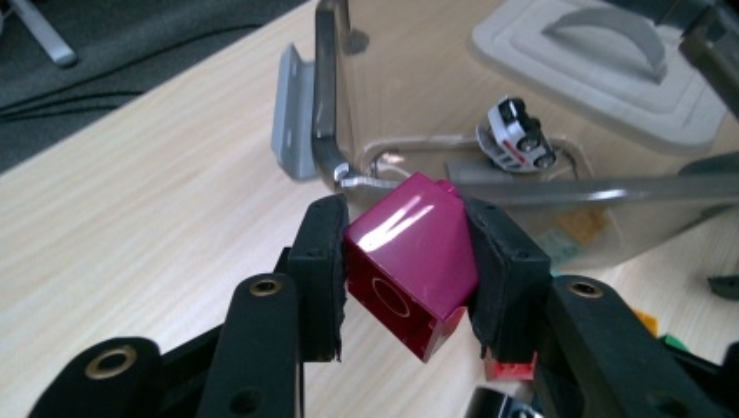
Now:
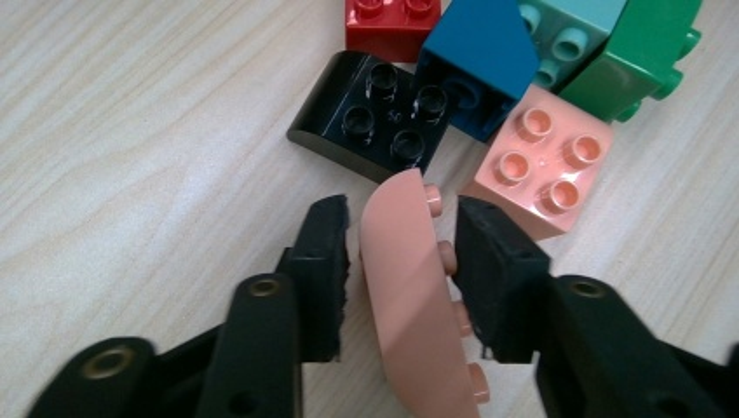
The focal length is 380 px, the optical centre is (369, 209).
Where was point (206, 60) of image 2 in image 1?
[403, 379]
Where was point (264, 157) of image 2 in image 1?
out of view
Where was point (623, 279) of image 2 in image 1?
out of view
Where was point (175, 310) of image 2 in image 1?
out of view
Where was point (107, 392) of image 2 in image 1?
on the gripper
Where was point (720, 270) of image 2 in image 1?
out of view
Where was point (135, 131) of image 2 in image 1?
out of view
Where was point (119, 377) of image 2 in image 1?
on the gripper
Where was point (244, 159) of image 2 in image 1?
out of view
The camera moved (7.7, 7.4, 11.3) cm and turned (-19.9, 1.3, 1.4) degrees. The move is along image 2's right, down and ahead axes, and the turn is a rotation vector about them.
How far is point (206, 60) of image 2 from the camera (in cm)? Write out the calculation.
In image 1: (403, 379)
Lens distortion: small
With the camera's turn undone = (403, 379) rotated by (19.9, -1.3, -1.4) degrees = (394, 236)
Shift in x = 394 − 206 = 188 px
Pixels from centre = 394 − 369 = 25 px
Depth = (focal length × move right − pixels from centre × move ahead) / shift = (380 × 7.7 − 25 × 11.3) / 188 = (2926 − 282.5) / 188 = 2643.5 / 188 = 14.1 cm
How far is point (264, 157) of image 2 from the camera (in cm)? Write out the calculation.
In image 1: out of view, so can't triangulate
Depth by eye ≈ 13.2 cm
